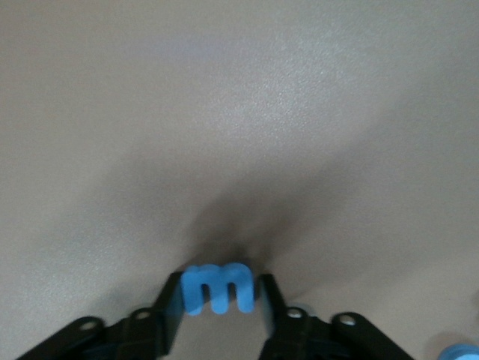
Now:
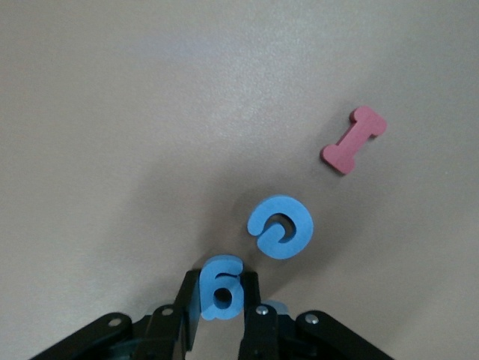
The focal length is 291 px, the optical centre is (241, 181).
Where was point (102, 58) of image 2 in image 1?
[395, 117]
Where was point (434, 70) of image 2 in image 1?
out of view
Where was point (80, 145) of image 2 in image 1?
[343, 198]
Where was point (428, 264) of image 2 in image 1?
out of view
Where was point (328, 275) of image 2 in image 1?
out of view
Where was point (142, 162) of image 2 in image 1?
[402, 229]
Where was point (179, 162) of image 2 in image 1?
[440, 238]
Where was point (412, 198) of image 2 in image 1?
out of view
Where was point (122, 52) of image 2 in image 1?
[417, 117]
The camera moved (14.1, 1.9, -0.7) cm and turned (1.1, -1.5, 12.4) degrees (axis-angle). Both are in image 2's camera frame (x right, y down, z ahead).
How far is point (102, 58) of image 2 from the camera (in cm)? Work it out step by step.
In image 1: (395, 117)
Lens distortion: small
With the camera's turn undone = (395, 117) rotated by (-1.1, 1.5, -12.4) degrees = (387, 89)
Parallax in x = 387 - 102 = 285 px
Pixels from centre = 387 - 241 = 146 px
Depth = (focal length × move right - pixels from centre × move ahead) / parallax = (291 × 14.1 - 146 × (-0.7)) / 285 = (4103.1 - (-102.2)) / 285 = 4205.3 / 285 = 14.8 cm
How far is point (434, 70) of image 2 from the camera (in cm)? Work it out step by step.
In image 1: out of view, so can't triangulate
Depth ≈ 14.0 cm
